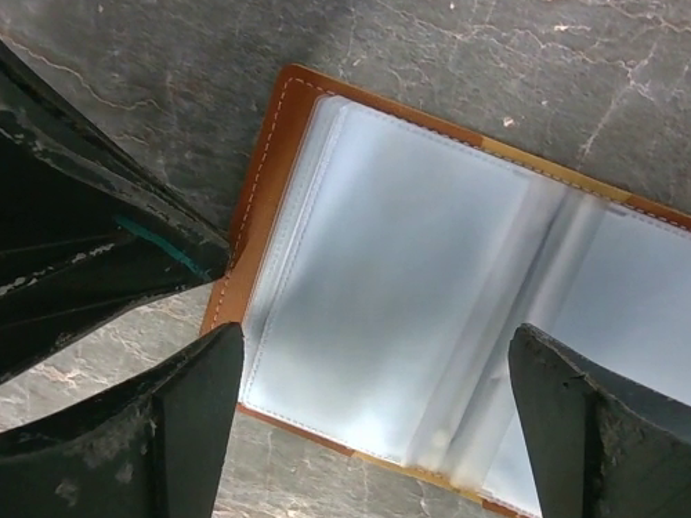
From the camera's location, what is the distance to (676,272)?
0.455 ft

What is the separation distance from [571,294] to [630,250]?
0.019 metres

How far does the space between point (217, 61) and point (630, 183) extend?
0.120 metres

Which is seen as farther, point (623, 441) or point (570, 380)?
point (570, 380)

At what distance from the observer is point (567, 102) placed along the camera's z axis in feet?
0.474

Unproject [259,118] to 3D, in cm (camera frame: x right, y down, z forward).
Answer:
(-2.4, -4.0, 15.6)

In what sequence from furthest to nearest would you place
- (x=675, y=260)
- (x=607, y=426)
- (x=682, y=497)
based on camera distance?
(x=675, y=260) > (x=607, y=426) > (x=682, y=497)

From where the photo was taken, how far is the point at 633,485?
75mm

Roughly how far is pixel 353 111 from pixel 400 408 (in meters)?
0.086

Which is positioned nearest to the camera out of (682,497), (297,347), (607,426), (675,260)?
(682,497)

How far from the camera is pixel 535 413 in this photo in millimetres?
122

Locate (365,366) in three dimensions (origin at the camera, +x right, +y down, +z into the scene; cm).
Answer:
(0.6, 3.2, 15.9)

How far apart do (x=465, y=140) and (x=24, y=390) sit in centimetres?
16.1

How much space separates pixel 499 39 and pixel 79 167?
10.8cm

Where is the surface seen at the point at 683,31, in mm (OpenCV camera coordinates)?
(89, -60, 137)

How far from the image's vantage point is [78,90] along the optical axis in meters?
0.161

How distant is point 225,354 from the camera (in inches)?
5.34

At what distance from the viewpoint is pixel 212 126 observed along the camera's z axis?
15.8 centimetres

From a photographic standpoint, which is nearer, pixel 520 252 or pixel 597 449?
pixel 597 449

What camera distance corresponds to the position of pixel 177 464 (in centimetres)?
10.3

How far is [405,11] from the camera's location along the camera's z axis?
0.477 ft

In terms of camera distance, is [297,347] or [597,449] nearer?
[597,449]

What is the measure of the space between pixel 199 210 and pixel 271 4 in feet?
0.199
